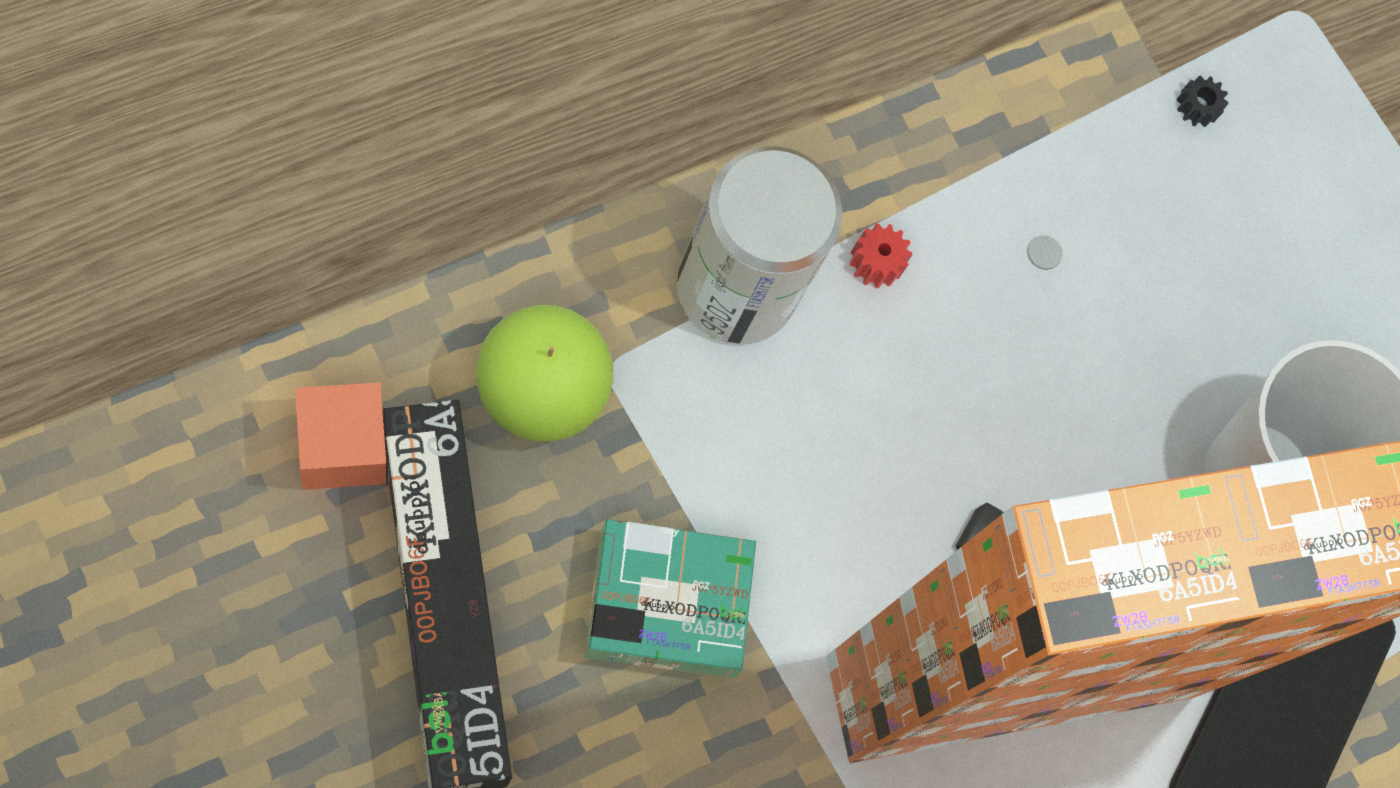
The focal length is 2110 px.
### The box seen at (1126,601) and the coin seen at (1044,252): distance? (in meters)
0.433 m

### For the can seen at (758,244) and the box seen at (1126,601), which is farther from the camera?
the can

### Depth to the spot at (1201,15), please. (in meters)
2.111 m

